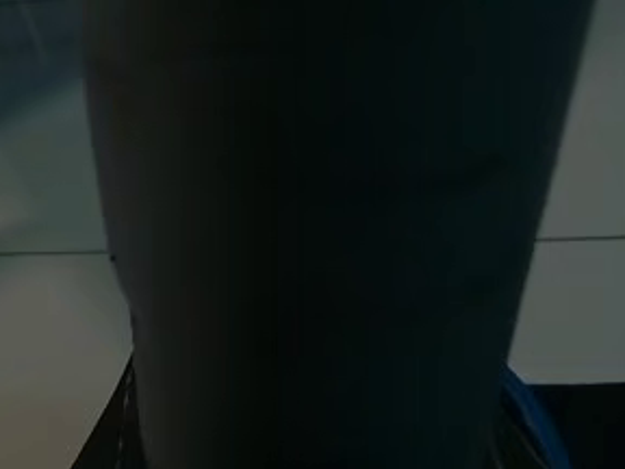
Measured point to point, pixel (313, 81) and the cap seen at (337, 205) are 0.010 meters apart.
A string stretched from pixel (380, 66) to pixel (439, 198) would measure 0.012 meters.
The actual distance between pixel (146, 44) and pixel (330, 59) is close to 0.014 meters.
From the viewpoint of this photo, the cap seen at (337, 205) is 0.064 meters away.
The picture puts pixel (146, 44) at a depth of 0.062 meters.
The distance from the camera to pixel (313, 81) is 0.059 meters.
